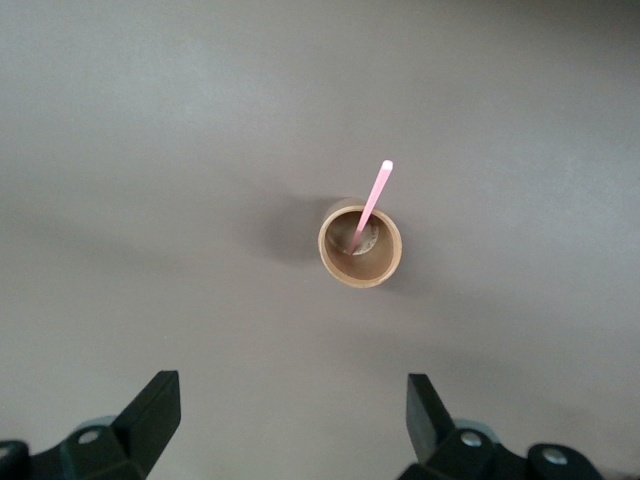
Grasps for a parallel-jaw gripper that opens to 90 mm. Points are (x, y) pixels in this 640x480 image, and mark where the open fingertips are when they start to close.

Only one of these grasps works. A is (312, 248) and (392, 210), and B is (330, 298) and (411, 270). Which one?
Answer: A

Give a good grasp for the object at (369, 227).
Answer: [[311, 241], [397, 215]]

